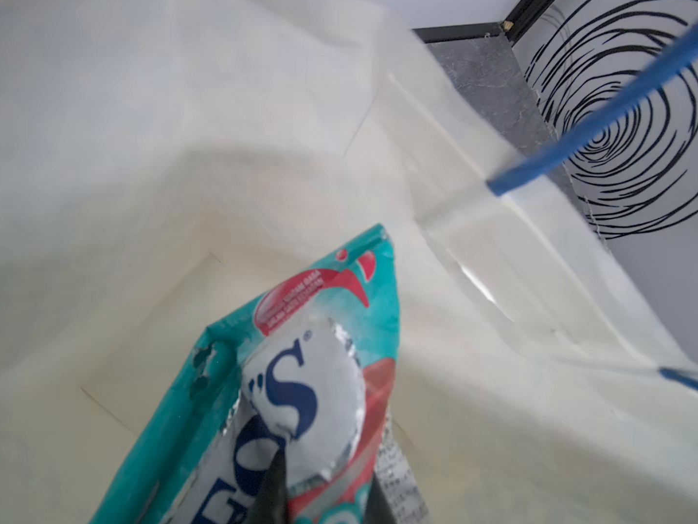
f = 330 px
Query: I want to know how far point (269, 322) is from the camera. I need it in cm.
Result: Maybe 8.4cm.
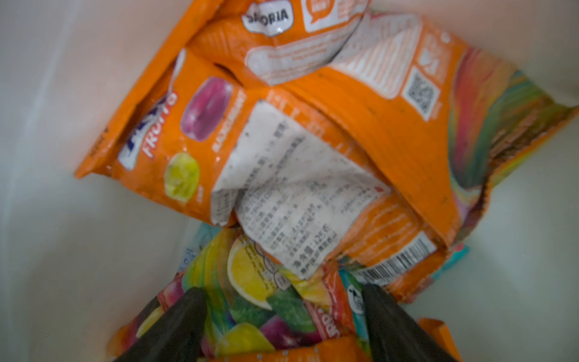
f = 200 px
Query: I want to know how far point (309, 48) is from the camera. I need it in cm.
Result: Maybe 7.3cm.
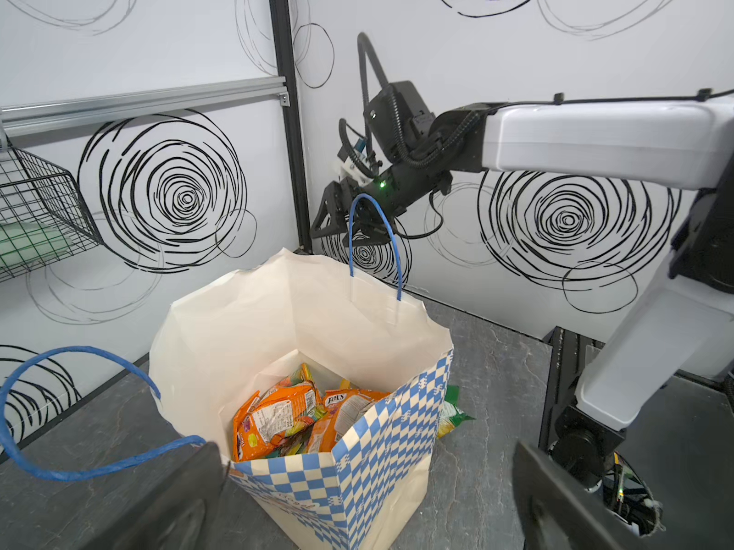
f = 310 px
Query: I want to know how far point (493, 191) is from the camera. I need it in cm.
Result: Maybe 63.4cm.
